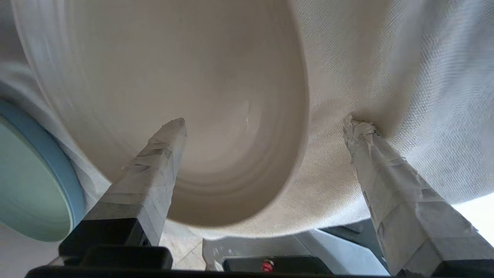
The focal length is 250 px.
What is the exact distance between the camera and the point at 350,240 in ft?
1.449

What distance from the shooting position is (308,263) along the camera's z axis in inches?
19.24

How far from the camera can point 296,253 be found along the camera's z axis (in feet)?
1.604

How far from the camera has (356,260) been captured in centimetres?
44.3
